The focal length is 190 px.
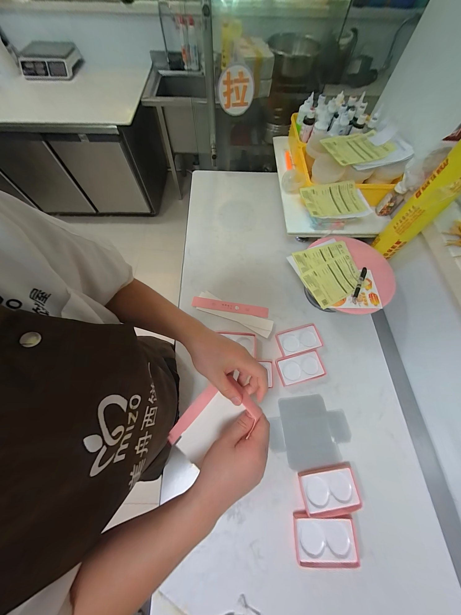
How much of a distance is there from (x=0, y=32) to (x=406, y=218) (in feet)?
9.02

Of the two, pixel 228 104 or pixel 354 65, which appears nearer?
pixel 228 104

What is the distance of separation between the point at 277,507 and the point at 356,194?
937mm

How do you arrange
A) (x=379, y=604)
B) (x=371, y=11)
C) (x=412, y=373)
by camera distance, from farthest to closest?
(x=371, y=11)
(x=412, y=373)
(x=379, y=604)

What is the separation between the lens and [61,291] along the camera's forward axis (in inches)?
8.20

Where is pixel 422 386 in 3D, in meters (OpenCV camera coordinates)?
(0.591, 0.243, 0.598)

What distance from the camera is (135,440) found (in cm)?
29.4

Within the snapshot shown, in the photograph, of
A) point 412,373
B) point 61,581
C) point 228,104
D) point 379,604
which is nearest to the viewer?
point 61,581

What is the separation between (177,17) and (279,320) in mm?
2478

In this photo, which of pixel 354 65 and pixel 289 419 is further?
pixel 354 65

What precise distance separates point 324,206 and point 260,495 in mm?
869

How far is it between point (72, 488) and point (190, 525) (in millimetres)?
149

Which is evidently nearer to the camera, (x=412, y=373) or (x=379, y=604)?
(x=379, y=604)

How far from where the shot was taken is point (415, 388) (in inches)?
24.38

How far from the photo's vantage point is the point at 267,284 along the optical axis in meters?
0.80

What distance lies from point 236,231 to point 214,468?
0.83 metres

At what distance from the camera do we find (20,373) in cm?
17.2

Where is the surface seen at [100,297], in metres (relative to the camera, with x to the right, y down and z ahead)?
(-0.201, -0.016, 0.301)

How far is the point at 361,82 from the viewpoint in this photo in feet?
5.08

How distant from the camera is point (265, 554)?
1.540 ft

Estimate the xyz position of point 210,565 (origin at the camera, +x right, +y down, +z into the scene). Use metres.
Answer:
(-0.046, 0.608, 0.458)

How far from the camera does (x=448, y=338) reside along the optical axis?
54.8 centimetres

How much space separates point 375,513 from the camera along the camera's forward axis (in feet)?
1.67
